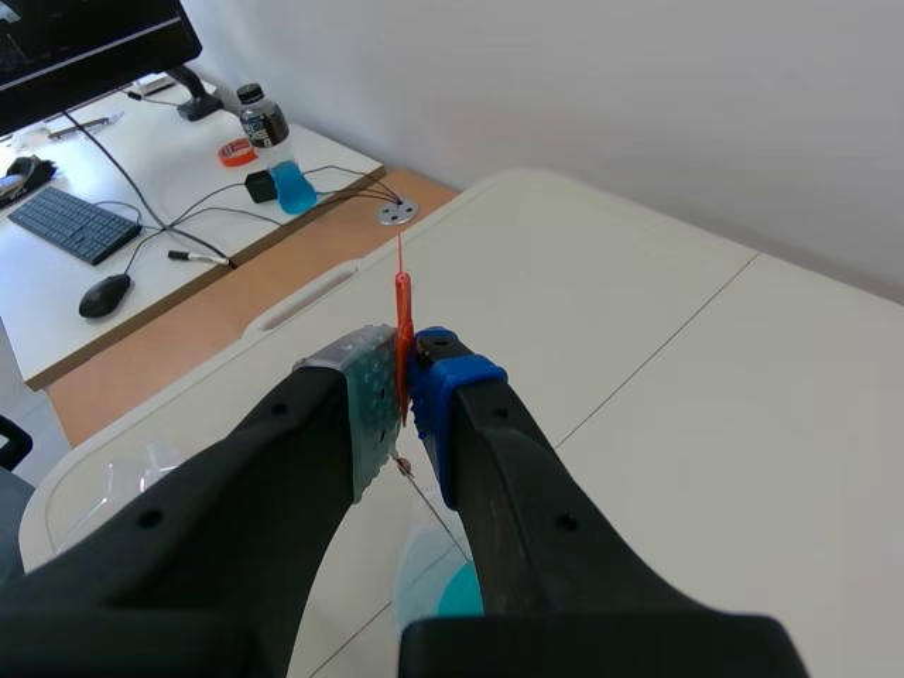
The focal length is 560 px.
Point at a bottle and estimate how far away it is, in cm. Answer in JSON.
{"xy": [264, 126], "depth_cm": 88.6}
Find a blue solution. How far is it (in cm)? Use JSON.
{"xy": [297, 194], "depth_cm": 99.4}
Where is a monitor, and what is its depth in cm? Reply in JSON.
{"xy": [67, 50], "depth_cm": 107.5}
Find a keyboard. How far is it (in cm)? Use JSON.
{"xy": [82, 229], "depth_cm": 109.0}
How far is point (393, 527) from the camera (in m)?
0.34
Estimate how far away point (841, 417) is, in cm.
32.7
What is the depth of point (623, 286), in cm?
43.4
